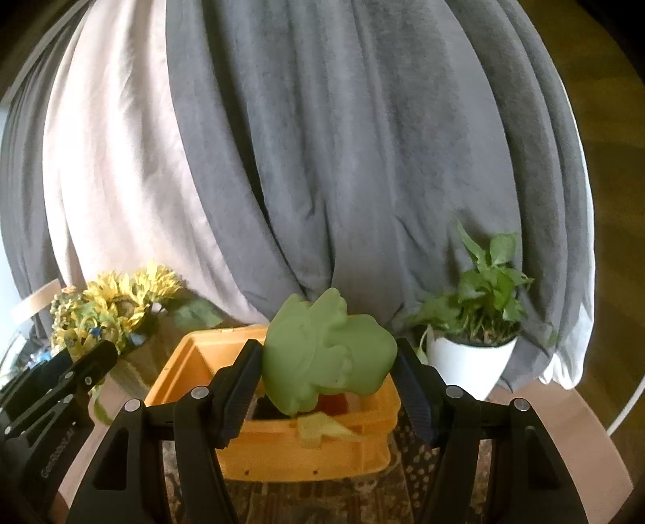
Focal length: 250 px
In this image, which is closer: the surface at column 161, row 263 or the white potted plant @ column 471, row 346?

the white potted plant @ column 471, row 346

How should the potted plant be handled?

Grip it by the pot and keep it upright so the leaves and soil aren't disturbed.

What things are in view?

A green leaf-shaped object, an orange basket, a potted plant in a white pot, yellow flowers, grey and pale curtains, and a black gripper.

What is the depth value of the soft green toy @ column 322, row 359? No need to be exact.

93 millimeters

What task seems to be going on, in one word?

Grasping

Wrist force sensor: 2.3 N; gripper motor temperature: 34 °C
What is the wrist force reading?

2.3 N

